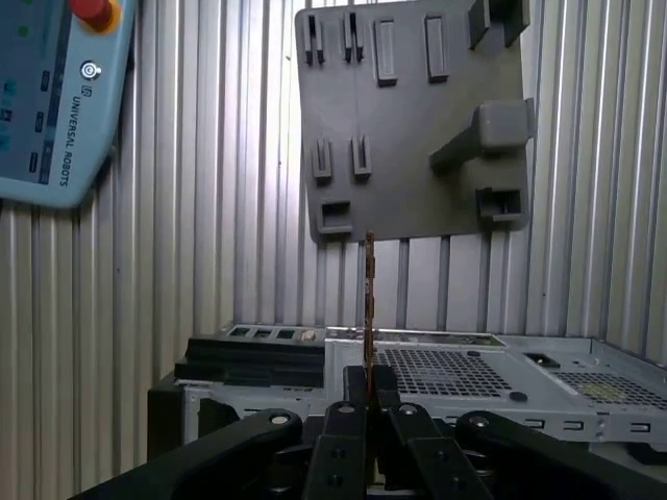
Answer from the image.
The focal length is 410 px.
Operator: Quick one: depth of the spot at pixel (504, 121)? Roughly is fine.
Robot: Roughly 10 inches from the viewpoint.
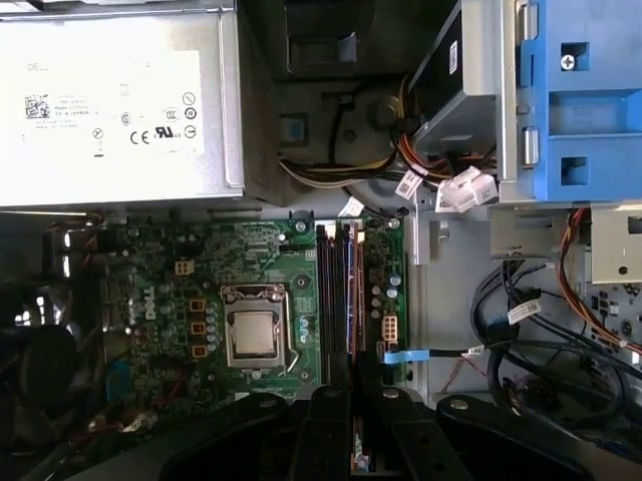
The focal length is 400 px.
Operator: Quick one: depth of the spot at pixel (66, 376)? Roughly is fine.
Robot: Roughly 9 inches from the viewpoint.
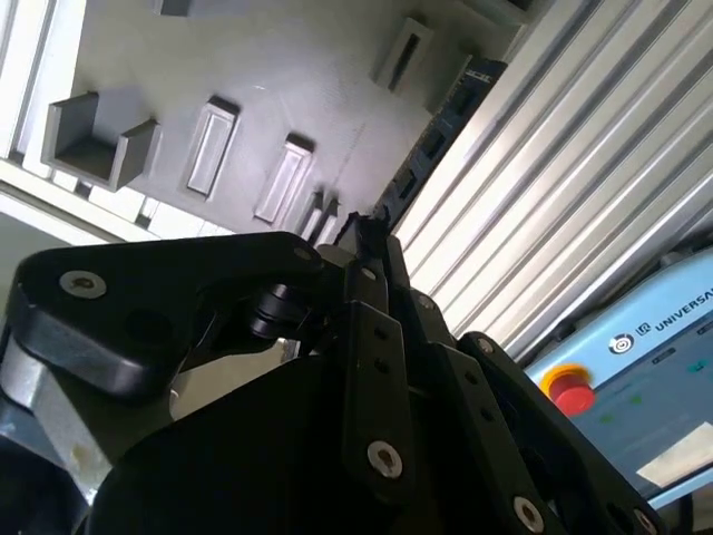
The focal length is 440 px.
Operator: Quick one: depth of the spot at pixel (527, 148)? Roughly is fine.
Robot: Roughly 11 inches from the viewpoint.
